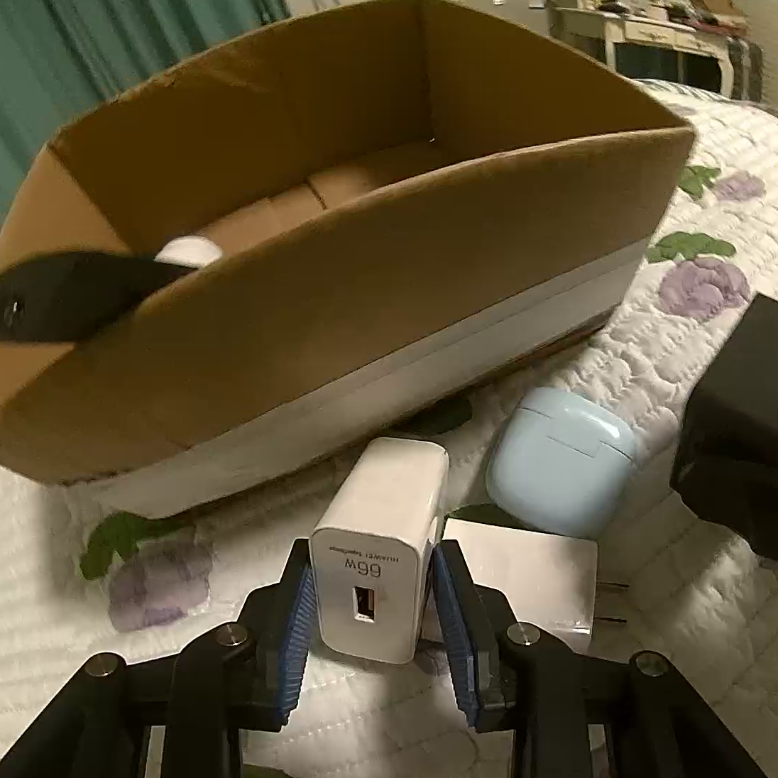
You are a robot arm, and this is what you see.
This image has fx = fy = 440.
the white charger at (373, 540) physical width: 29 mm.
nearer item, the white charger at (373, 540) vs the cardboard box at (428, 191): The cardboard box.
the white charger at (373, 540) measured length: 67 mm.
